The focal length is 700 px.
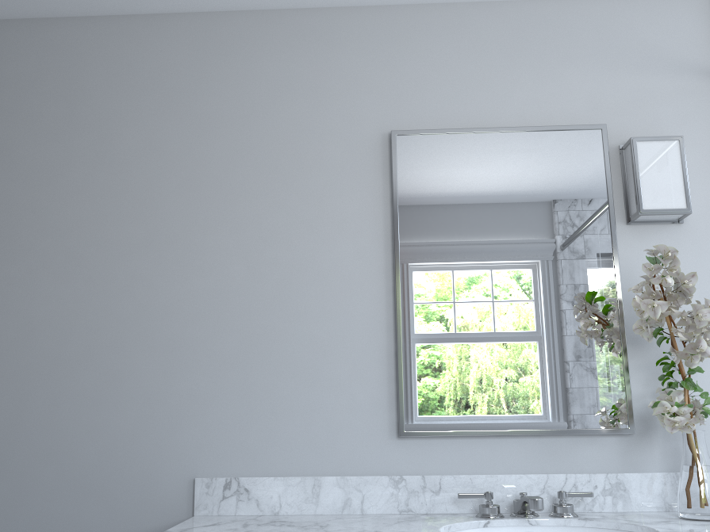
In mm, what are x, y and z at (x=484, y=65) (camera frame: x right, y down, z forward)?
(433, -672, 2377)

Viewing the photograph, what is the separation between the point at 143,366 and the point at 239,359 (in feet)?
0.99

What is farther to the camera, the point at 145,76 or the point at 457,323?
the point at 145,76

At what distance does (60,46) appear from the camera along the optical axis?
8.02ft

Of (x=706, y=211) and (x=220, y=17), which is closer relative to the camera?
(x=706, y=211)

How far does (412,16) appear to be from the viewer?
2.42 m

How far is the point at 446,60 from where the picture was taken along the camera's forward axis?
7.83 feet

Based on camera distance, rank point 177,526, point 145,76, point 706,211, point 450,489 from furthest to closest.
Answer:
point 145,76 > point 706,211 > point 450,489 > point 177,526

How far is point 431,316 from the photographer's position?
217 centimetres

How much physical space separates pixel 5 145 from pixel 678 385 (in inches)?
89.5

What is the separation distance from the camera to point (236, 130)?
2.35m

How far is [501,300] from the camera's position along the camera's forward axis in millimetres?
2174

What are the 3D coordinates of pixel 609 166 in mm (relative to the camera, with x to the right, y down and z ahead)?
(810, -318, 2254)

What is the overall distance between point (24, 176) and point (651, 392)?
2.12 m

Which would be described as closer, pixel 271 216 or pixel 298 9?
pixel 271 216

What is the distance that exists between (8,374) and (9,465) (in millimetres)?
278

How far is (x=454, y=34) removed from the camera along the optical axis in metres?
2.41

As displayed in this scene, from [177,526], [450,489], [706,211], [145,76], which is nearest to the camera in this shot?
[177,526]

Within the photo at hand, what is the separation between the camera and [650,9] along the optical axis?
2.40 meters

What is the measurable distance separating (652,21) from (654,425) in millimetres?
1335

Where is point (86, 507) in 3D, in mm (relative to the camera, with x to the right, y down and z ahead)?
(-811, 729, 2103)

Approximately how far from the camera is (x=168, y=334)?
87.1 inches

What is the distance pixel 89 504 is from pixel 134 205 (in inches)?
37.2
